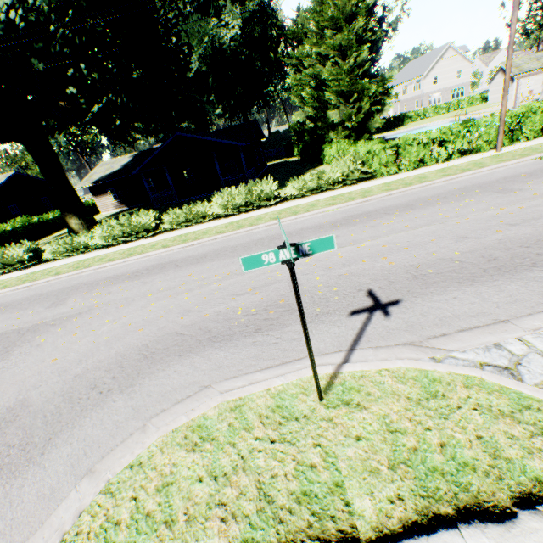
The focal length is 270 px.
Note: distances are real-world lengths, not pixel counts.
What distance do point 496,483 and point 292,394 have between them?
2.25 metres

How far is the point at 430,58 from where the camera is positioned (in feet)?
190

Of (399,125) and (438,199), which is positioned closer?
(438,199)

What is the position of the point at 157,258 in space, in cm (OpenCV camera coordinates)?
(-495, -57, 1177)

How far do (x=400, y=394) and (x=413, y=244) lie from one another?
493 cm

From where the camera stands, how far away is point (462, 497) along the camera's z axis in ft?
8.12

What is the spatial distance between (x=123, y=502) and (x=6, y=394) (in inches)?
178

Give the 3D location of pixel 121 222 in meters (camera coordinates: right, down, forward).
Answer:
(-8.45, -2.75, 15.33)

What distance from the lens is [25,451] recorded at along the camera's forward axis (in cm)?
418

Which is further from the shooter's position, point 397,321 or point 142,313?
point 142,313

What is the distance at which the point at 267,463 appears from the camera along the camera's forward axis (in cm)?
312

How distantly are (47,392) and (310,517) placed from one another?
18.0ft

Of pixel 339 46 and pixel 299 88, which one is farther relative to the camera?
pixel 299 88

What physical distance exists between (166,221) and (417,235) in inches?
504

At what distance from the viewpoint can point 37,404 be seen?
200 inches

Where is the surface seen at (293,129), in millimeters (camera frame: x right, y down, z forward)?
(3069, -19400, 37062)

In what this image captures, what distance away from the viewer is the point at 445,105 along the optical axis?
51.2 m

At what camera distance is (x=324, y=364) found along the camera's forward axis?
4363 mm

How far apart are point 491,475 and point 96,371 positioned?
21.1 feet

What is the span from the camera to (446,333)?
4.30m

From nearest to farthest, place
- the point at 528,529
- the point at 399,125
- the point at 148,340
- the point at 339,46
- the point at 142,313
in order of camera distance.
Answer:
the point at 528,529 → the point at 148,340 → the point at 142,313 → the point at 339,46 → the point at 399,125

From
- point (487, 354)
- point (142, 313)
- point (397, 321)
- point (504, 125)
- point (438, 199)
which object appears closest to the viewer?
point (487, 354)

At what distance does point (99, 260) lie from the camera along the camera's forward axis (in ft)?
43.9
